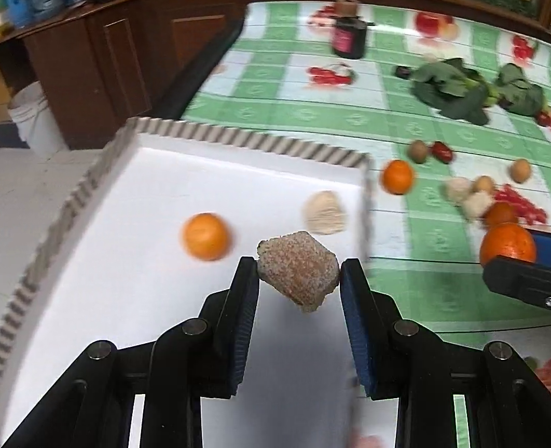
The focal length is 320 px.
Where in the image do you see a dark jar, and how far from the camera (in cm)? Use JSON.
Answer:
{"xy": [349, 35], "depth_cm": 40.8}

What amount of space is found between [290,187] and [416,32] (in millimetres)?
436

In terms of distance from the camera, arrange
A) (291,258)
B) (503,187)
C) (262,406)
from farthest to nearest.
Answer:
(503,187) > (262,406) > (291,258)

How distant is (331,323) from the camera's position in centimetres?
20.3

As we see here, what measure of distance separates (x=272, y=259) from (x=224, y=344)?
0.145ft

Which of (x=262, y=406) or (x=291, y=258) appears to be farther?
(x=262, y=406)

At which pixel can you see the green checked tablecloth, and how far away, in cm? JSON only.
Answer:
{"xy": [432, 295], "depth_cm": 21.5}

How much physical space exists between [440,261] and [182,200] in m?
0.219

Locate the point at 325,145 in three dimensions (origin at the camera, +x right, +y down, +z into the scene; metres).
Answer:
(0.041, -0.064, 0.256)

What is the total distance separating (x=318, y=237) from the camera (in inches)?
9.68

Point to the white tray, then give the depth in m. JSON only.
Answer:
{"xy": [136, 269], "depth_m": 0.224}

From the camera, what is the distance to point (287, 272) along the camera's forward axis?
11.6cm

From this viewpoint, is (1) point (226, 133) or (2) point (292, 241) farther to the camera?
(1) point (226, 133)

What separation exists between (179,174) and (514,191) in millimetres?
342

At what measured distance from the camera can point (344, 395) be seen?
0.574 ft

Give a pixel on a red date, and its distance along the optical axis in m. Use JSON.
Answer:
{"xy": [441, 152], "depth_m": 0.290}

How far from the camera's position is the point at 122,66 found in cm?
118.3

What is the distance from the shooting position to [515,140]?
12.56 inches

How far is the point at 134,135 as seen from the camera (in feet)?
0.929

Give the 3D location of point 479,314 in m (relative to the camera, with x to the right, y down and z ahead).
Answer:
(0.152, 0.073, 0.201)

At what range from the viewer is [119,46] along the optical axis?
3.611 ft
